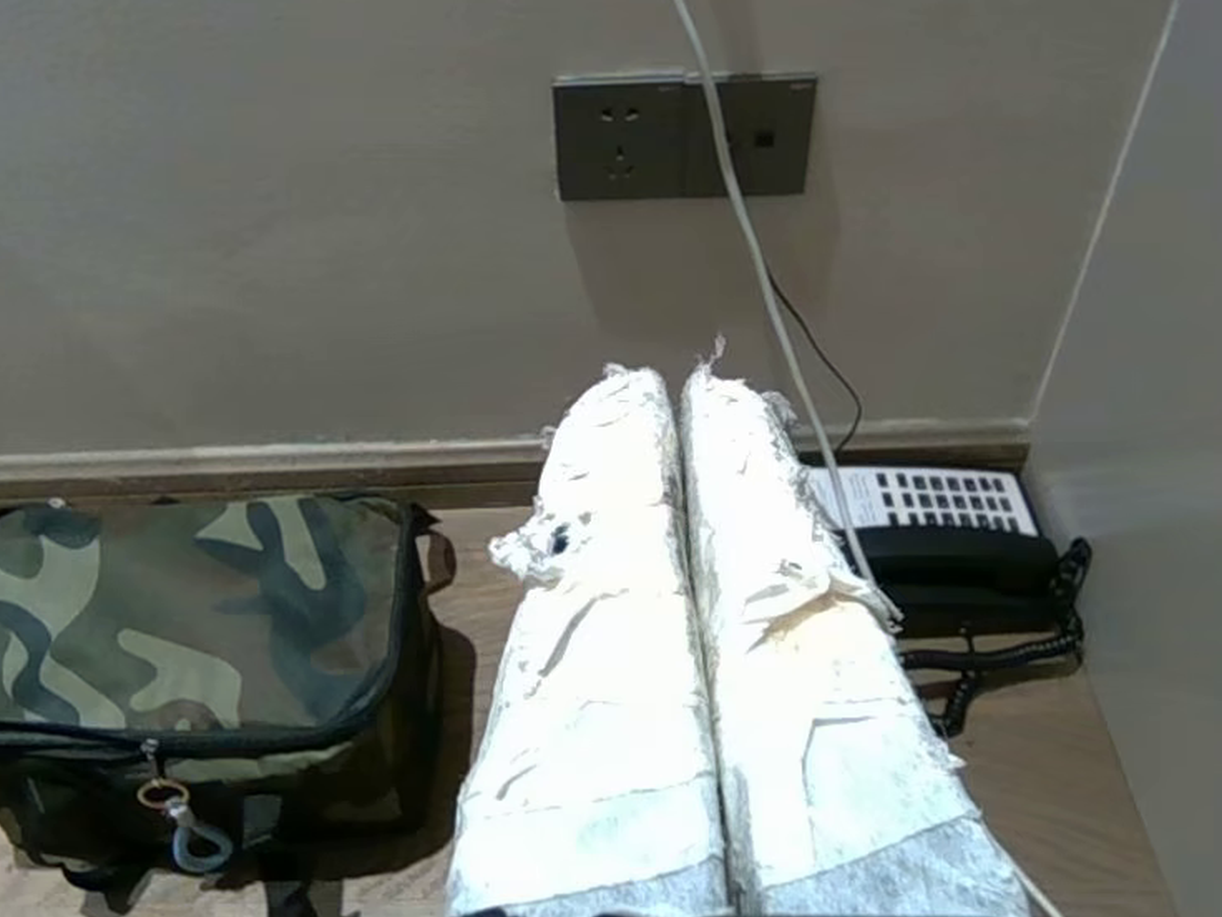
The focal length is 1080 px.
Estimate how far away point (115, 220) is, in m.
0.789
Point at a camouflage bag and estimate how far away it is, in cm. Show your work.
Location: (176, 620)
Endpoints: (165, 859), (175, 500)
Apparent size = √((175 − 165)² + (859 − 500)²) = 359 px
Physical size ≈ 25.0 cm
Depth = focal length × physical size / apparent size = 1080 × 25.0 / 359 = 75.2 cm
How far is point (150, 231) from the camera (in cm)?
79.7
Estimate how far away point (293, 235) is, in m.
0.800
